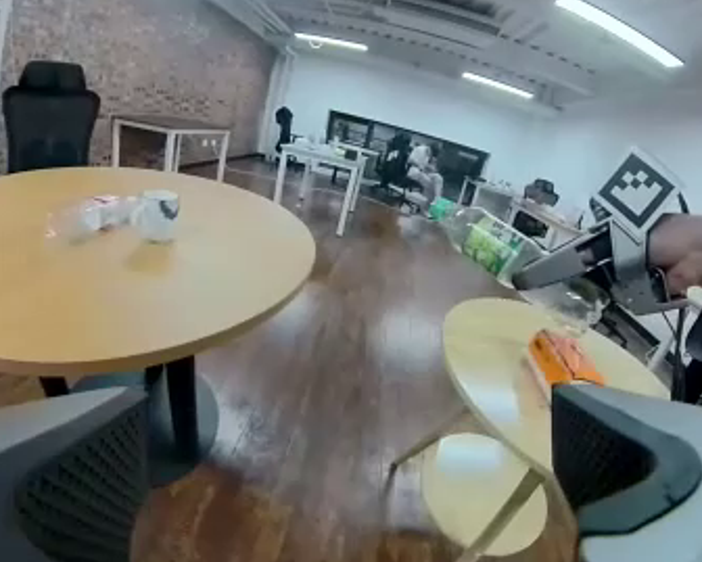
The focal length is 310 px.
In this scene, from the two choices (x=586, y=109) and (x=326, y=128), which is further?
(x=326, y=128)

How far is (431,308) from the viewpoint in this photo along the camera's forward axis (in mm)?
2204

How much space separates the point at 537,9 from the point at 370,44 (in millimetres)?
3506

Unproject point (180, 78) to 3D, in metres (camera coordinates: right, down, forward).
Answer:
(-2.187, -2.488, 3.201)

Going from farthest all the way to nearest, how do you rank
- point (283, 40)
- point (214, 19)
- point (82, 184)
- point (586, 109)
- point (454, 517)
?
point (283, 40)
point (586, 109)
point (214, 19)
point (82, 184)
point (454, 517)

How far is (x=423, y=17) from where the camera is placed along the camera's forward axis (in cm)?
286.8

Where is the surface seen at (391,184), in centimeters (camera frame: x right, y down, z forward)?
(71.6, -168.0, 530.8)

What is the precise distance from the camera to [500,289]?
2.832 metres

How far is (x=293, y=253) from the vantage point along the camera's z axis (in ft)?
2.290

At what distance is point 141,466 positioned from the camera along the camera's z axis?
0.104 m

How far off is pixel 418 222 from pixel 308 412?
144.03 inches

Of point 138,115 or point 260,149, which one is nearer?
point 138,115

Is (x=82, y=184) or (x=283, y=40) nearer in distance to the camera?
(x=82, y=184)

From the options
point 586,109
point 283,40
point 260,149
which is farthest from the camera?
point 260,149

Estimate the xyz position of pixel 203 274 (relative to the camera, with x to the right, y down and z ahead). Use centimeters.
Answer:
(-26.1, -0.7, 53.4)

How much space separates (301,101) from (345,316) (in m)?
5.267

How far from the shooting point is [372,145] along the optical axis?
223.22 inches

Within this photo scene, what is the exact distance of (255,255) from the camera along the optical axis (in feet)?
2.116

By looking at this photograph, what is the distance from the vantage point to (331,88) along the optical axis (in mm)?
5309

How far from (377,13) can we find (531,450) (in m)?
4.518

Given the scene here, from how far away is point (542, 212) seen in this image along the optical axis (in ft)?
9.972

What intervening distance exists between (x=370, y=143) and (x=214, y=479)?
229.97 inches

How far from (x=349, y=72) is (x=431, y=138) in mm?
2021
